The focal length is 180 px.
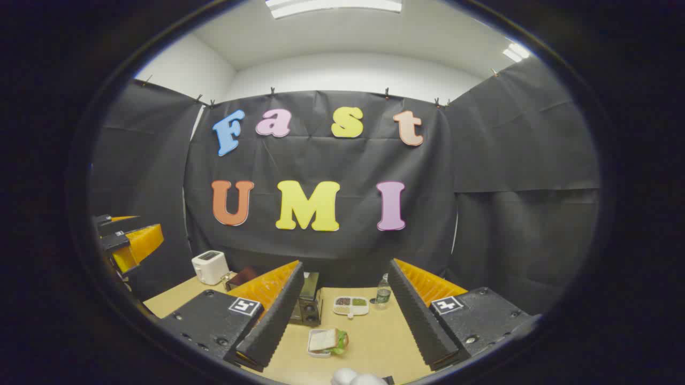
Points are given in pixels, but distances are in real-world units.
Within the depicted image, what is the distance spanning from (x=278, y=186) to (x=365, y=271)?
709mm

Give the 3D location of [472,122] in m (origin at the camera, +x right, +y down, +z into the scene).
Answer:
(0.780, -0.504, 0.705)

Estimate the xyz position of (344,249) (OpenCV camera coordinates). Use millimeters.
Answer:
(5, 323, 857)

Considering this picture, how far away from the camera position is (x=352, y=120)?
3.065ft

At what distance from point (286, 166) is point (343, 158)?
0.322 m

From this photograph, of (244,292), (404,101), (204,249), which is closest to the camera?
(244,292)

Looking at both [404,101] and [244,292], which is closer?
[244,292]

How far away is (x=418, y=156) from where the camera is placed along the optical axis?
0.920m

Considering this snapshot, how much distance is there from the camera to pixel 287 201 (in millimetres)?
873

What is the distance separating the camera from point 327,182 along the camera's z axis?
0.897 metres

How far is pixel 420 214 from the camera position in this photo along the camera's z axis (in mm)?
898

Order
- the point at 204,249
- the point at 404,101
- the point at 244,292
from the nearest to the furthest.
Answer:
the point at 244,292 → the point at 204,249 → the point at 404,101

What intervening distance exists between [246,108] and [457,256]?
1763 mm

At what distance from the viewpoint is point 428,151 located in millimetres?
922

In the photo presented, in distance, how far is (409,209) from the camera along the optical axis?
0.895 metres

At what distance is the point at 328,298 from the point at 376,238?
0.433 meters

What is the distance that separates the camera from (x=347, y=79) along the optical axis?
1001mm

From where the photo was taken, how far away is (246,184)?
0.860 metres

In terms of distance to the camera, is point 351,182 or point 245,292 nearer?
point 245,292

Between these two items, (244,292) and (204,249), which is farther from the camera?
(204,249)

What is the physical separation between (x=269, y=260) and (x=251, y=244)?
0.150 meters

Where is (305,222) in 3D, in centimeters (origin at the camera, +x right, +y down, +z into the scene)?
(-19.9, 15.6, 86.8)

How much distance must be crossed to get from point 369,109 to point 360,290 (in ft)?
3.904
